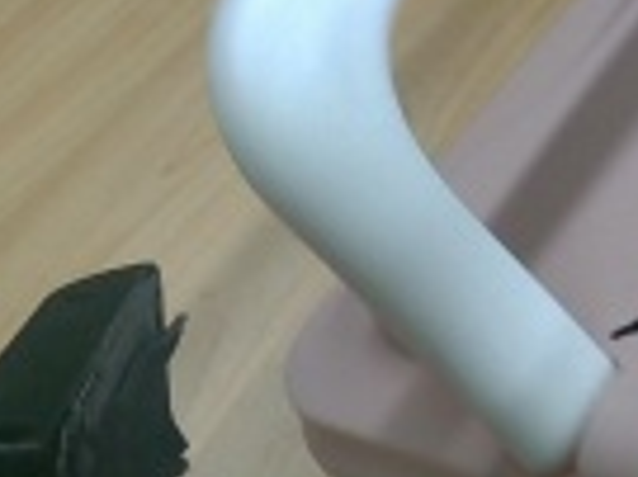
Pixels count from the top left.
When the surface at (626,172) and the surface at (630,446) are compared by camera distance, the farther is the surface at (626,172).
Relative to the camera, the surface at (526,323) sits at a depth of 0.135 m.
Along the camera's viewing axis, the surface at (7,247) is 0.409 m out.
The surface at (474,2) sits 0.464 m from the camera.
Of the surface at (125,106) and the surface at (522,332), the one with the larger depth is the surface at (125,106).
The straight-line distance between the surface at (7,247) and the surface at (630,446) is 0.325 m.
